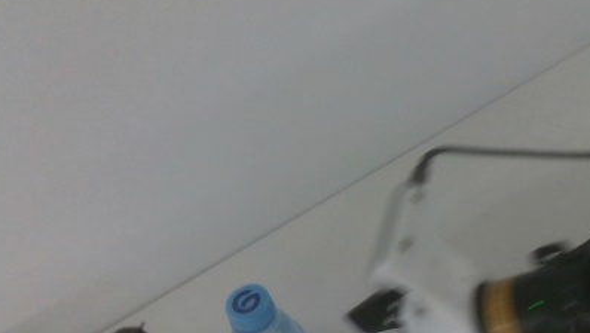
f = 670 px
How much distance separates the camera from the surface at [256, 211]? about 72.2 cm
i need the depth for the surface at [45, 161] about 57.4 cm
Out of the surface at [541, 305] and the surface at [167, 124], which one is the farther away? the surface at [167, 124]
How much greater is the camera distance to the surface at [464, 106] than to the surface at [2, 167]? about 23.9 cm
The surface at [167, 124] to the surface at [541, 305], how far? about 37.1 cm
Find the distance between the surface at [253, 52] and the camera. about 61.7 cm
dist the surface at [256, 211] to the surface at [2, 167]? about 25.6 cm
Based on this photo, what's the distance between the surface at [45, 161] and the surface at [464, 106]? about 47.0 cm
